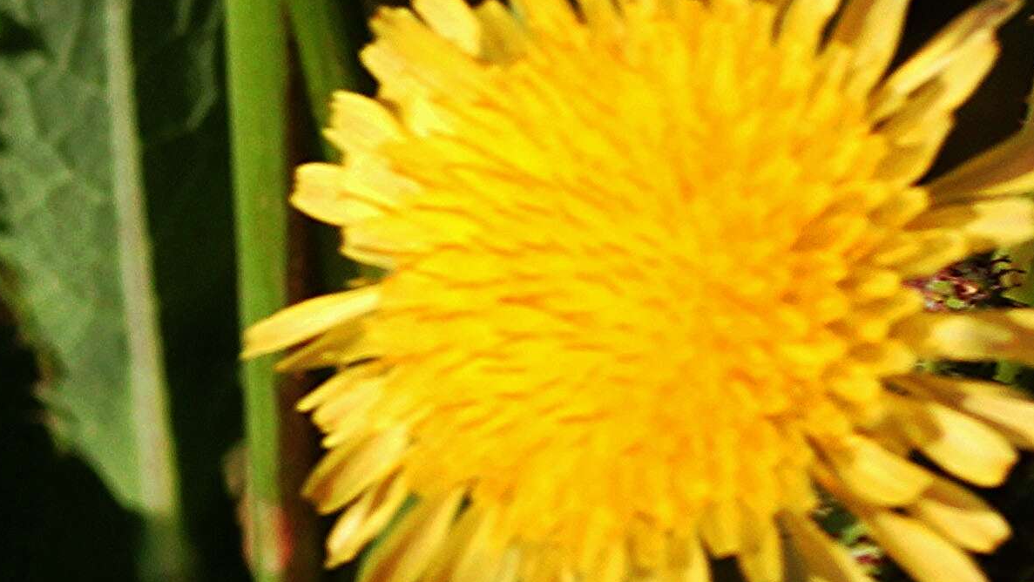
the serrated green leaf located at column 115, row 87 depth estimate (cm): 19.4
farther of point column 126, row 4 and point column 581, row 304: point column 126, row 4
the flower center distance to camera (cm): 16.0
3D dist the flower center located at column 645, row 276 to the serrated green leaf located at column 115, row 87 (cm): 4.4
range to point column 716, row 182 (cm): 16.1
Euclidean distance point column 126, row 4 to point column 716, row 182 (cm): 4.3
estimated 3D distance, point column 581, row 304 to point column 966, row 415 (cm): 1.7
